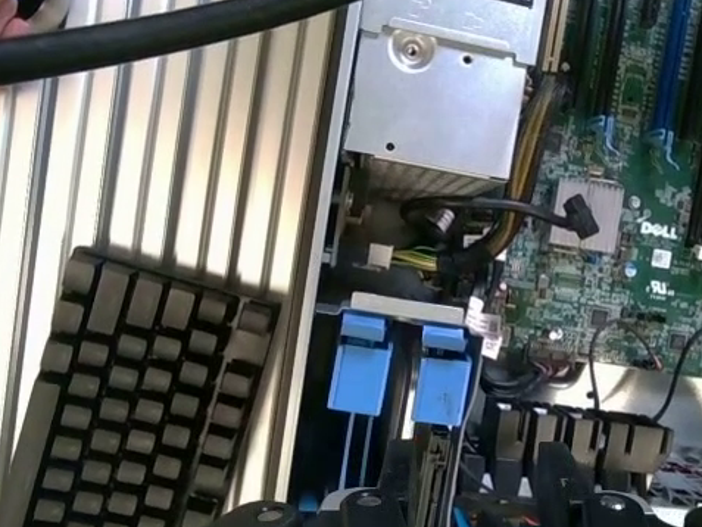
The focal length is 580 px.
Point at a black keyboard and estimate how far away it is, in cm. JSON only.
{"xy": [125, 423], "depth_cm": 34.0}
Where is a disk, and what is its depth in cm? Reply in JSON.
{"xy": [442, 376], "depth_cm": 23.1}
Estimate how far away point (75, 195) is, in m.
0.352
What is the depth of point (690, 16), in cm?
37.4
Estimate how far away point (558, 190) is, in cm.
36.0
